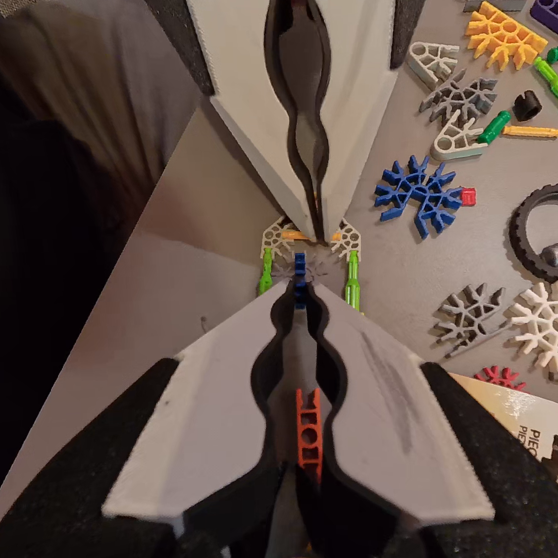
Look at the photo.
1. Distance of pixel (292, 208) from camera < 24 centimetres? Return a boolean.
True
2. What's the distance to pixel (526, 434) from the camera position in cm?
Roughly 13 centimetres.
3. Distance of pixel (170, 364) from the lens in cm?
Roughly 9 centimetres.
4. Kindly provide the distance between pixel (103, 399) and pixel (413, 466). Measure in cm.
Roughly 15 centimetres.
